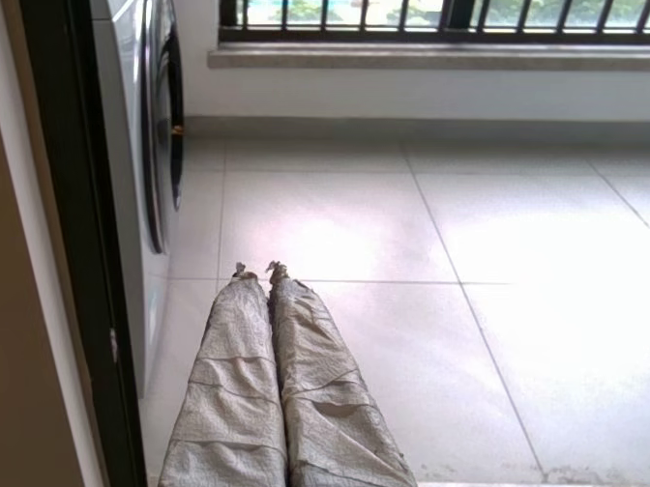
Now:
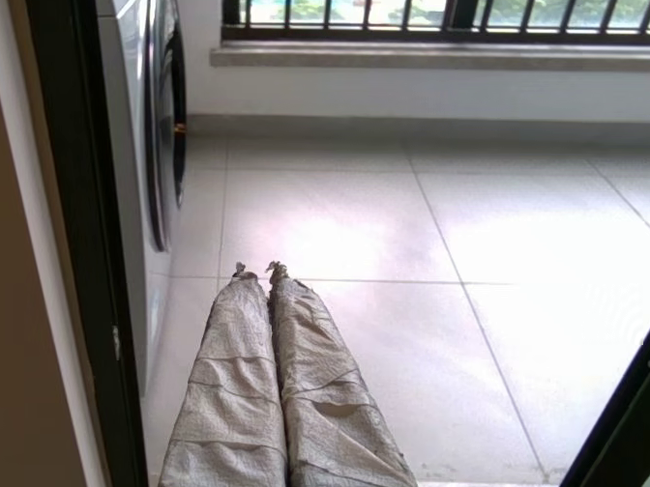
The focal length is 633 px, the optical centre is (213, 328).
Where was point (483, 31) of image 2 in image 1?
[480, 31]
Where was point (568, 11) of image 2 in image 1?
[565, 10]
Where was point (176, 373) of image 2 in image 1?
[175, 374]
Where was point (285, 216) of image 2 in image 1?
[283, 218]
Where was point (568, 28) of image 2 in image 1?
[565, 28]
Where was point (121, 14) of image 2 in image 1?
[117, 18]
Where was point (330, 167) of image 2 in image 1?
[328, 168]
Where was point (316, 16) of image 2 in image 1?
[314, 17]
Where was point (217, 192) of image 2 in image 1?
[215, 194]
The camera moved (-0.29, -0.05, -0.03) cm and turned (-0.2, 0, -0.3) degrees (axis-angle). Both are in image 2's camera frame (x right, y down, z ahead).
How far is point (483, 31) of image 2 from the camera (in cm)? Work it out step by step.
Match in image 1: (480, 31)
Lens distortion: small
Without the rotation = (480, 31) rotated by (0.2, 0, 0.3) degrees = (482, 30)
Shift in x = 482 - 483 = -1 px, too small to triangulate
Depth by eye ≈ 199.8 cm
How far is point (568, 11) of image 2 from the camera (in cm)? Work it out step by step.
Match in image 1: (565, 10)
Lens distortion: small
Without the rotation = (565, 10) rotated by (0.2, 0, 0.3) degrees = (567, 9)
Shift in y = 9 - 11 = -2 px, too small to triangulate
Depth by eye ≈ 195.9 cm
